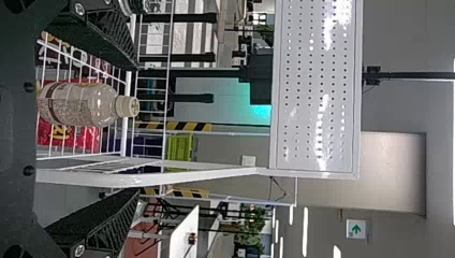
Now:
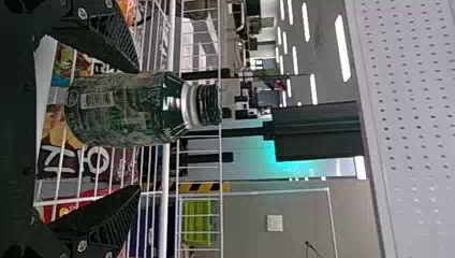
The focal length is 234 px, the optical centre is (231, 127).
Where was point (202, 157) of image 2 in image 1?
[186, 97]
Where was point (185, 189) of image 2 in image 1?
[171, 127]
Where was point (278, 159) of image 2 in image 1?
[251, 102]
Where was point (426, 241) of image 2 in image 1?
[295, 122]
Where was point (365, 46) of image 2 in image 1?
out of view
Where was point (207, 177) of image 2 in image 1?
[191, 118]
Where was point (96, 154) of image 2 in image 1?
[77, 51]
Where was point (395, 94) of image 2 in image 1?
[299, 22]
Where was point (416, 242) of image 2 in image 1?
[289, 122]
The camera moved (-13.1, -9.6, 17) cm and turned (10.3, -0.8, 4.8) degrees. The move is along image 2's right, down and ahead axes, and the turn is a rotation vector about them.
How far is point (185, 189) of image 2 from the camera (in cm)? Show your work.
Same point in image 1: (171, 127)
Lens distortion: small
Without the rotation = (171, 127) rotated by (-10.3, 0.8, -4.8) degrees = (175, 174)
Disparity in y = 174 - 189 = -15 px
Pixels from centre = 174 - 127 = 47 px
Depth = (focal length · move down - pixels from centre · move ahead) / disparity = (234 · (-9.6) - 47 · 17) / (-15) = (-2246.4 - 799) / (-15) = -3045.4 / (-15) = 203.0 cm
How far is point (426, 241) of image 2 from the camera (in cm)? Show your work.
Same point in image 1: (295, 122)
Lens distortion: small
Without the rotation = (295, 122) rotated by (-10.3, 0.8, -4.8) degrees = (300, 159)
Disparity in x = 300 - 426 = -126 px
Pixels from centre = 300 - 231 = 69 px
Depth = (focal length · move right - pixels from centre · move ahead) / disparity = (234 · (-13.1) - 69 · 17) / (-126) = (-3065.4 - 1173) / (-126) = -4238.4 / (-126) = 33.6 cm
